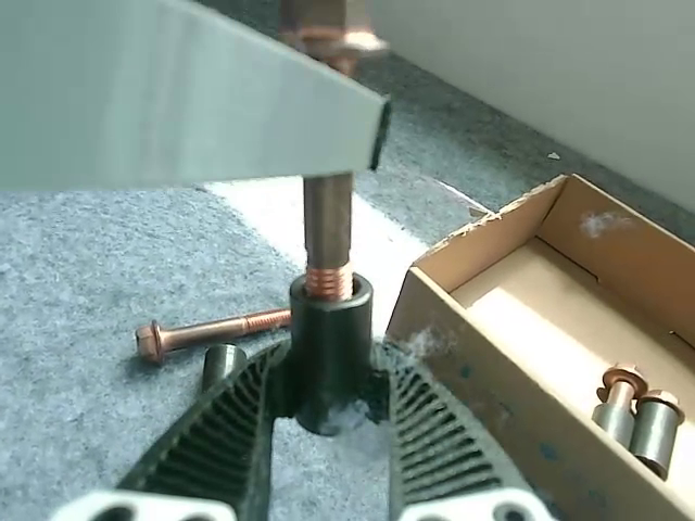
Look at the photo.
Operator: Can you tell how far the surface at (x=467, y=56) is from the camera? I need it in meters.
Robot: 0.480 m
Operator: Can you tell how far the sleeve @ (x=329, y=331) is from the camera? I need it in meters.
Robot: 0.102 m
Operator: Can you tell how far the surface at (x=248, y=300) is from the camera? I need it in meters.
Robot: 0.257 m
